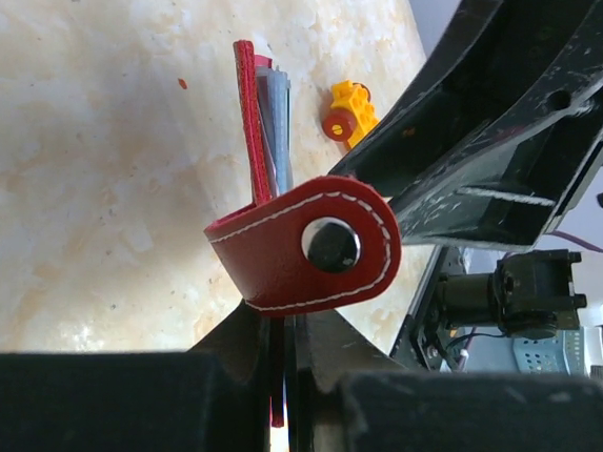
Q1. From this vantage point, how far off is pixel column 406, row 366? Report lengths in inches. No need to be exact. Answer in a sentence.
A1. The distance from the camera to pixel column 406, row 366 comes out to 19 in.

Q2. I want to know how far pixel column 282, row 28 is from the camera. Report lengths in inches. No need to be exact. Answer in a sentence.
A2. The picture puts pixel column 282, row 28 at a depth of 14 in.

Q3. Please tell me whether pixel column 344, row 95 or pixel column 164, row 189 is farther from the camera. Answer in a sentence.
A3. Between pixel column 344, row 95 and pixel column 164, row 189, the more distant from the lens is pixel column 344, row 95.

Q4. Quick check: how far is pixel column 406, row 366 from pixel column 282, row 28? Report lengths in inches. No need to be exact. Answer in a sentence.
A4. From pixel column 406, row 366 to pixel column 282, row 28 it is 14 in.

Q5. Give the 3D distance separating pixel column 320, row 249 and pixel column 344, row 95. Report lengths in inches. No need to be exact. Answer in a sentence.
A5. The distance separating pixel column 320, row 249 and pixel column 344, row 95 is roughly 13 in.

